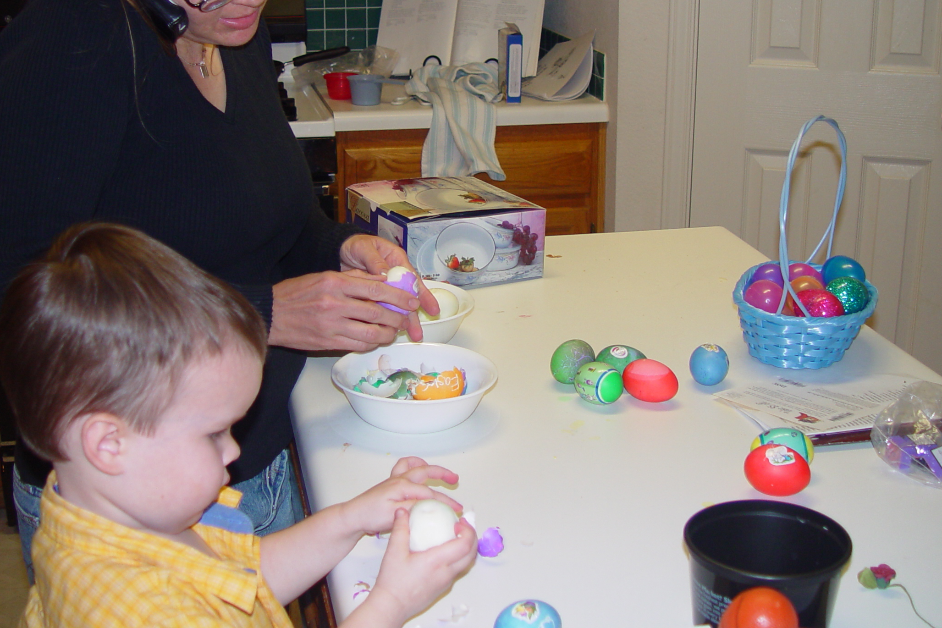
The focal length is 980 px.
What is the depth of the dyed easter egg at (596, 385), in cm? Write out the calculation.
Edges: (574, 382), (622, 382)
Real span ≈ 5.6 cm
Apparent span = 622 − 574 = 48 px
Distance = focal length × real span / apparent span = 980 × 5.6 / 48 = 114.3 cm
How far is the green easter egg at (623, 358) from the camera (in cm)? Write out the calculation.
Edges: (596, 360), (645, 357)
Real span ≈ 6.2 cm
Apparent span = √((645 − 596)² + (360 − 357)²) = 49 px
Distance = focal length × real span / apparent span = 980 × 6.2 / 49 = 124.0 cm
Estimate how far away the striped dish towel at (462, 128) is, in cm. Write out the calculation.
Edges: (455, 65), (455, 175)
Real span ≈ 27.8 cm
Apparent span = 175 − 65 = 110 px
Distance = focal length × real span / apparent span = 980 × 27.8 / 110 = 247.7 cm
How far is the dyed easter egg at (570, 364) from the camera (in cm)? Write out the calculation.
Edges: (587, 342), (554, 377)
Real span ≈ 5.9 cm
Apparent span = √((587 − 554)² + (377 − 342)²) = 48 px
Distance = focal length × real span / apparent span = 980 × 5.9 / 48 = 120.5 cm
